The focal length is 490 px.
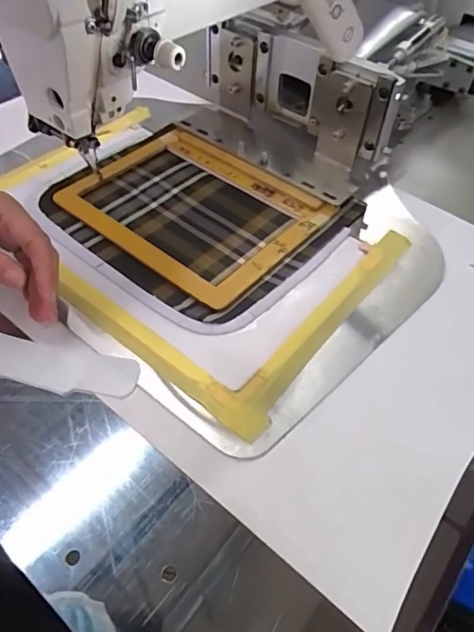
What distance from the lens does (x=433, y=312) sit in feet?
1.303

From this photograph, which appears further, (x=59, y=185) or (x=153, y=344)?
(x=59, y=185)

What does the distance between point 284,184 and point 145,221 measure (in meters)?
0.141

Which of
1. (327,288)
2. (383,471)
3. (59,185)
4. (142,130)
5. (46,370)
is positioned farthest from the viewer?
(142,130)

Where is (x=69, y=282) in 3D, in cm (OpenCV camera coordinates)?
(-13.7, -2.7, 39.8)

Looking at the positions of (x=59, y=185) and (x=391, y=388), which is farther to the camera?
(x=59, y=185)

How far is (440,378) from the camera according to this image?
358 mm

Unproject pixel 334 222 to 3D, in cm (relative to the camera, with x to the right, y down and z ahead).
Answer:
(9.2, -8.9, 46.1)

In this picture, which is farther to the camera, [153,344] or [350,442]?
[153,344]

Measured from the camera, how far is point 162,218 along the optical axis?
1.506ft

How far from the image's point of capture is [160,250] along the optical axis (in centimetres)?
42.3

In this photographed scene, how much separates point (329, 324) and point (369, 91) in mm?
220

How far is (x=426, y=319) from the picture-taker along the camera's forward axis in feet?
1.290

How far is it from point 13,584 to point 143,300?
0.683 ft

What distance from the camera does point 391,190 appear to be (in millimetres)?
496

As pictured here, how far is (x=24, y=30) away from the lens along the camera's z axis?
33.7 cm

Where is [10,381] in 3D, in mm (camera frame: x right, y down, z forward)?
(-160, 46, 342)

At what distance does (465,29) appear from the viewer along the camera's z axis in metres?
0.652

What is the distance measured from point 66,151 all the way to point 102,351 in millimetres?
255

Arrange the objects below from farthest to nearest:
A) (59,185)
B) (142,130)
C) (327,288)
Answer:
1. (142,130)
2. (59,185)
3. (327,288)

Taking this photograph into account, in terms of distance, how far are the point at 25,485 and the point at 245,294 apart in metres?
0.208

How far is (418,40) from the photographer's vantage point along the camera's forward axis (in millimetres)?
504

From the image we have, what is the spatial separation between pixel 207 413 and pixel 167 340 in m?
0.071
